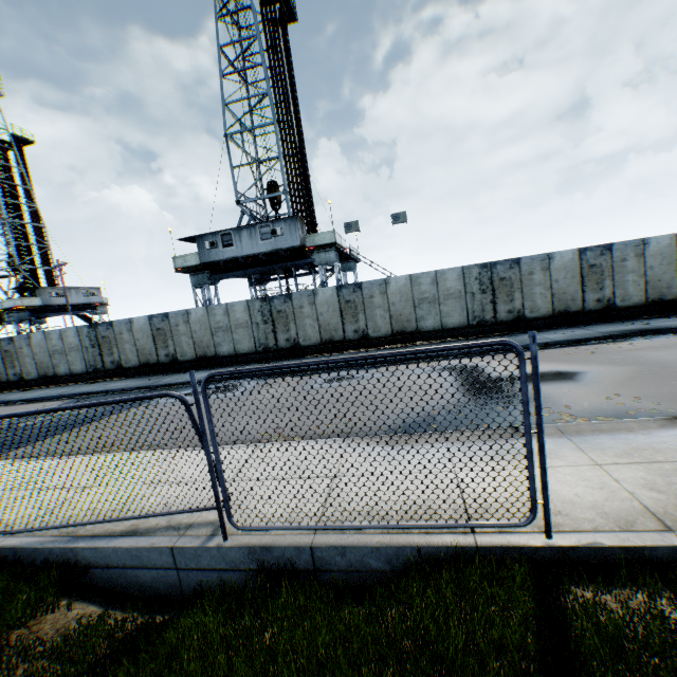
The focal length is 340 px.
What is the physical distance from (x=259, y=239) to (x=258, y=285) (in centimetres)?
1202

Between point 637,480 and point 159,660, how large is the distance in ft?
18.5

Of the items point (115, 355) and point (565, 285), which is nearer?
point (565, 285)

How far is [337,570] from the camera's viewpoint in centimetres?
397

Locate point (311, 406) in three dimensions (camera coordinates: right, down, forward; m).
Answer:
(-0.79, 2.00, 9.93)

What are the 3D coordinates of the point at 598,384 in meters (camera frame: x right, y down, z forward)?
(6.38, 1.13, 8.31)

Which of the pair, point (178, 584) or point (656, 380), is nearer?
point (178, 584)

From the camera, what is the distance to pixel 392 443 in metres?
6.32

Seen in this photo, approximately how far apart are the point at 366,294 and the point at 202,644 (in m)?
14.9

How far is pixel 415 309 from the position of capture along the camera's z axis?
1658 centimetres

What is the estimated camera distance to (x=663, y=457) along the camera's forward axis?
468cm

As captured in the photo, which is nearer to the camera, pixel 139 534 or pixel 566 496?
pixel 566 496

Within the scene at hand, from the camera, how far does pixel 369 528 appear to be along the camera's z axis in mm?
3922

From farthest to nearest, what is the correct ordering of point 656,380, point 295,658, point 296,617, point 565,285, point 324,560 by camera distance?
1. point 565,285
2. point 656,380
3. point 324,560
4. point 296,617
5. point 295,658

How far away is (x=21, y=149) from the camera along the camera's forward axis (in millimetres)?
37656

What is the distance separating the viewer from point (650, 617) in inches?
104

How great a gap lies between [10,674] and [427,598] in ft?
12.6

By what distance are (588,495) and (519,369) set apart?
2171 millimetres

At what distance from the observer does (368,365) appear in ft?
46.9

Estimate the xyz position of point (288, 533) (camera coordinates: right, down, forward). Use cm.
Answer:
(-63, 246, 427)

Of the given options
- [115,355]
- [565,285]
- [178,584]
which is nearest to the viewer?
[178,584]

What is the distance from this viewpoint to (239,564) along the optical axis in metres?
4.21

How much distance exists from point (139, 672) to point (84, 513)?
11.9 ft
